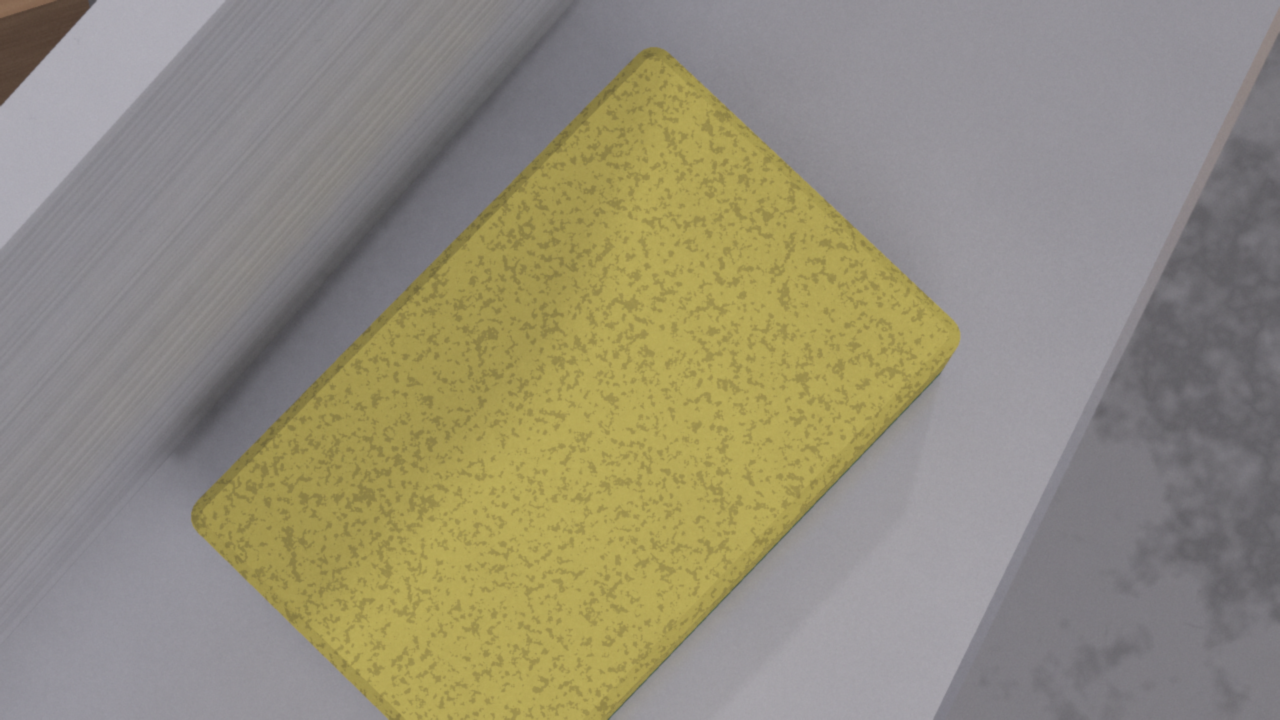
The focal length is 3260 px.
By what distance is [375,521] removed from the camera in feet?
1.706

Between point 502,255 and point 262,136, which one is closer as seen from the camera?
point 262,136

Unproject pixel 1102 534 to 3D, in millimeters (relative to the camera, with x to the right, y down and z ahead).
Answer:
(171, 65, 1206)

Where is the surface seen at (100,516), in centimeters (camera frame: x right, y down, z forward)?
(-9.0, 2.6, 54.2)

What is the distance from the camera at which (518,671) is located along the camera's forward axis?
51.7cm

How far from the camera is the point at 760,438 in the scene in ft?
1.712

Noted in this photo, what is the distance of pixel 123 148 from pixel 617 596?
5.81 inches

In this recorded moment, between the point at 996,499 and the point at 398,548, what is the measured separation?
0.104 meters

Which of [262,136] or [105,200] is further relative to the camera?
[262,136]

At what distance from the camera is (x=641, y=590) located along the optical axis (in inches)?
20.41

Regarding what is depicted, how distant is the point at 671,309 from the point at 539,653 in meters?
0.059

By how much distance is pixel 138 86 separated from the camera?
38.9 centimetres

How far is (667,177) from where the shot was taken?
528 millimetres

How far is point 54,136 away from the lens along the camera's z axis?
38.8cm

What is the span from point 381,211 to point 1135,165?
130 mm

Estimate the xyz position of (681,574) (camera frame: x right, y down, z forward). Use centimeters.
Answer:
(0.7, 3.4, 51.9)

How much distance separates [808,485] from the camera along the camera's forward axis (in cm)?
52.1

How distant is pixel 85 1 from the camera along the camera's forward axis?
1.511 feet

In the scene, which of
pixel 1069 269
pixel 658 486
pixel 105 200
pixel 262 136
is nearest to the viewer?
pixel 105 200

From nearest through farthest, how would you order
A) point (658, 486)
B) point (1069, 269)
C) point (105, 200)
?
1. point (105, 200)
2. point (658, 486)
3. point (1069, 269)

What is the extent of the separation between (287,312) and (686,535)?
0.082 metres

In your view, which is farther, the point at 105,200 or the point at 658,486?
the point at 658,486

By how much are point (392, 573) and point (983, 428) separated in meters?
0.106
